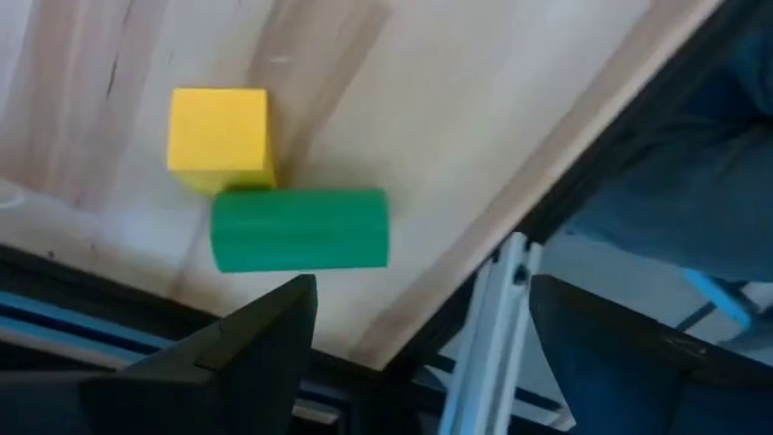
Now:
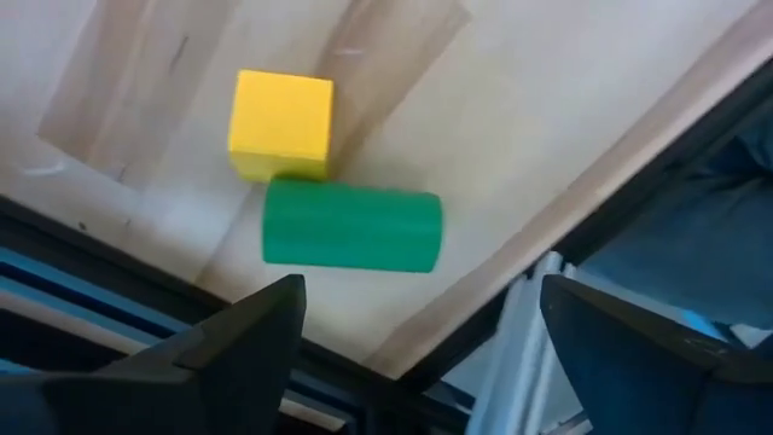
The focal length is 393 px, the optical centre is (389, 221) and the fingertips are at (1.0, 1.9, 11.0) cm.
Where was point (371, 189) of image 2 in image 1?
[317, 191]
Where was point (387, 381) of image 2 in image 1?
[372, 373]
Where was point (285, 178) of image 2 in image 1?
[232, 189]
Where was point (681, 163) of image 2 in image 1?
[633, 133]
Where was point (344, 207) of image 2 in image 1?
[289, 212]
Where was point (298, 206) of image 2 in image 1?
[245, 215]
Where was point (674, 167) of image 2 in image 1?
[625, 138]
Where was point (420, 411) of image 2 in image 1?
[407, 398]
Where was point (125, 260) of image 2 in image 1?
[95, 282]
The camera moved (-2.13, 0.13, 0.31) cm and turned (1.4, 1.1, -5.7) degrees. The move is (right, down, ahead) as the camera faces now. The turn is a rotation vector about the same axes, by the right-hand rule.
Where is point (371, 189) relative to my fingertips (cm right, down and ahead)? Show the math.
Match in image 1: (317, 191)
Lens distortion: small
With the camera's turn undone = (317, 191) rotated by (-1.4, -1.1, 5.7) degrees = (312, 193)
Disparity in x = 312 - 371 = -59 px
Pixels from centre = 312 - 389 = -77 px
Depth = (focal length · move right - pixels from centre · move ahead) / disparity = (393 · (-2.13) - (-77) · 0.31) / (-59) = (-837.09 - (-23.87)) / (-59) = -813.22 / (-59) = 13.8 cm
Right of the camera = (x - centre x) · depth / focal length = (371 - 389) · 13.8 / 393 = -0.6 cm
Down from the camera = (y - centre y) · depth / focal length = (189 - 221) · 13.8 / 393 = -1.1 cm
From the fingertips = (right, down, depth) - fingertips = (-0.6, -1.1, 13.8) - (1.0, 1.9, 11.0) = (-1.6, -3.0, 2.8) cm
If I closed now, would that point be between the fingertips? no
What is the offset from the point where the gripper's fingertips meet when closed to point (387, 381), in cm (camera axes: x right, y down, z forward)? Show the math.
Match in image 1: (372, 373)
Lens distortion: small
With the camera's turn undone = (372, 373) rotated by (-1.4, -1.1, 5.7) degrees = (349, 381)
Disparity in x = 349 - 387 = -38 px
Pixels from centre = 349 - 389 = -40 px
Depth = (focal length · move right - pixels from centre · move ahead) / disparity = (393 · (-2.13) - (-40) · 0.31) / (-38) = (-837.09 - (-12.4)) / (-38) = -824.69 / (-38) = 21.7 cm
Right of the camera = (x - centre x) · depth / focal length = (387 - 389) · 21.7 / 393 = -0.1 cm
Down from the camera = (y - centre y) · depth / focal length = (381 - 221) · 21.7 / 393 = 8.8 cm
From the fingertips = (right, down, depth) - fingertips = (-0.1, 8.8, 21.7) - (1.0, 1.9, 11.0) = (-1.1, 6.9, 10.7) cm
If I closed now, would that point be between the fingertips? no
